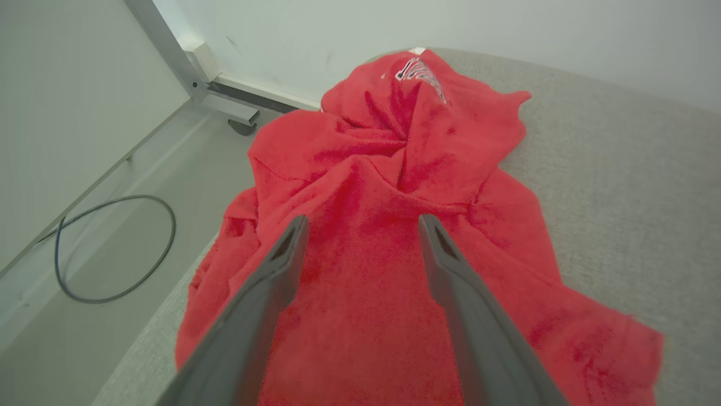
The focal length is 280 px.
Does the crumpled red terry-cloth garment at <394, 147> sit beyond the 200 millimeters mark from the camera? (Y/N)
N.
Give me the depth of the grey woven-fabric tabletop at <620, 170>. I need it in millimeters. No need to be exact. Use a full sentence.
The distance from the camera to the grey woven-fabric tabletop at <620, 170> is 171 millimeters.
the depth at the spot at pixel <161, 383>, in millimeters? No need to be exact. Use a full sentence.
In camera coordinates, the spot at pixel <161, 383> has a depth of 141 millimeters.
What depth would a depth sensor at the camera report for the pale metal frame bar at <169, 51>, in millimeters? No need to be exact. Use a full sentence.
Looking through the camera, the pale metal frame bar at <169, 51> is about 572 millimeters away.
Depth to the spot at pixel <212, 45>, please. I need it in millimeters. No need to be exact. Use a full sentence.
The range from the camera to the spot at pixel <212, 45> is 654 millimeters.
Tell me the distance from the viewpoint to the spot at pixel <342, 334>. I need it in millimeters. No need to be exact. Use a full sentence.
From the viewpoint of this photo, the spot at pixel <342, 334> is 116 millimeters away.
